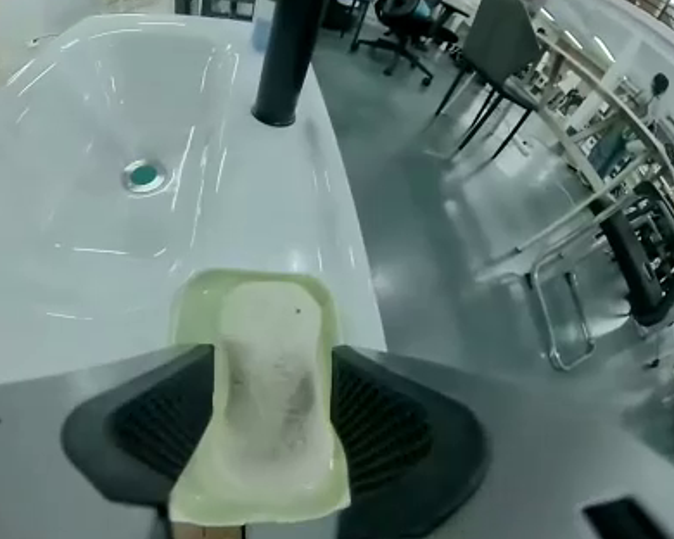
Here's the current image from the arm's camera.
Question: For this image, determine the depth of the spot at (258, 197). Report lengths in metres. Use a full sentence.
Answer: Along the camera's viewing axis, the spot at (258, 197) is 0.176 m out.

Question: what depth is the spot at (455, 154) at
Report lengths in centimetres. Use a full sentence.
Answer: The spot at (455, 154) sits 138.1 cm from the camera.

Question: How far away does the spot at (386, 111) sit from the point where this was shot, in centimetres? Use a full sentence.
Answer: The range from the camera to the spot at (386, 111) is 132.7 cm.

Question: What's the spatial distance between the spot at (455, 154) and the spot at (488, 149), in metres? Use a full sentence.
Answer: The direct distance between the spot at (455, 154) and the spot at (488, 149) works out to 0.438 m.

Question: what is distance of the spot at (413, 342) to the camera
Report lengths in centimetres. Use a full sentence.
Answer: Measured from the camera, the spot at (413, 342) is 80.8 cm away.

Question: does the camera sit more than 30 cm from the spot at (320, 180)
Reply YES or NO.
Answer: NO

